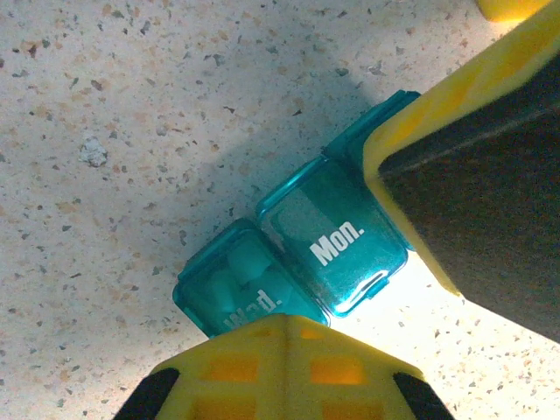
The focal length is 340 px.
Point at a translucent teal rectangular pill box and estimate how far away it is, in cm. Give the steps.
Location: (324, 249)
Edge pixels: (283, 183), (375, 293)
Size in the image = √((375 - 283)² + (293 - 183)²) = 143 px
Actual size ≈ 4.1 cm
Distance = focal length × actual size / size in the image = 340 × 4.1 / 143 = 9.7 cm
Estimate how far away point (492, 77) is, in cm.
4.5
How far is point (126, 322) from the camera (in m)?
0.11
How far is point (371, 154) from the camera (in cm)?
7.0
